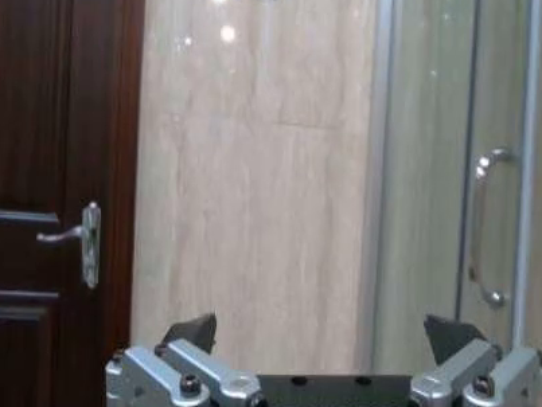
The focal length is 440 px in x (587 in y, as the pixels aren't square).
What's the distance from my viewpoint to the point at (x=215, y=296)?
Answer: 96.0 centimeters.
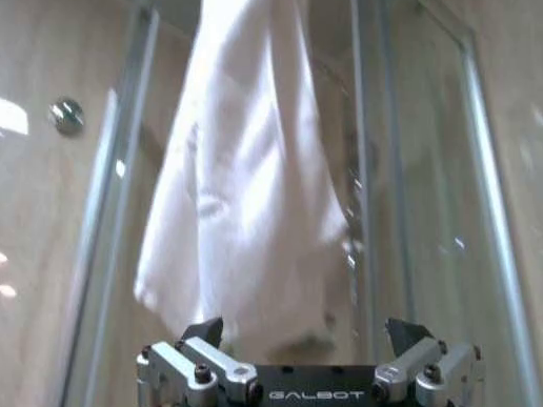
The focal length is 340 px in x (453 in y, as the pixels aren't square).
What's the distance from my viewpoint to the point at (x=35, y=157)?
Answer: 92.6 centimeters.
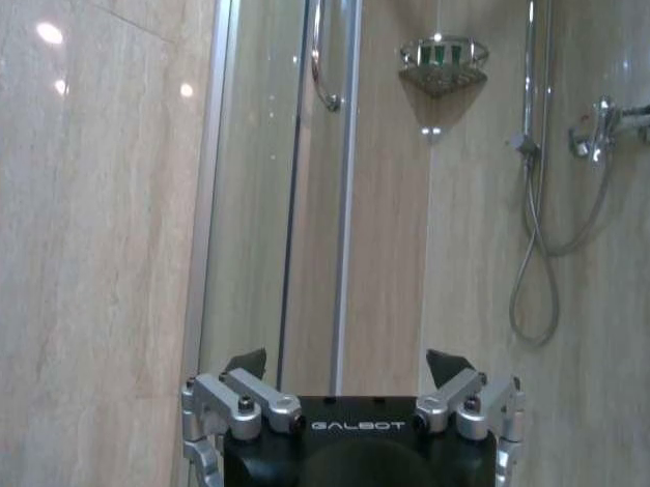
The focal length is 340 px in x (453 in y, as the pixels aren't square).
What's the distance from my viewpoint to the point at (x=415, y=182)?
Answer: 125.3 centimeters.
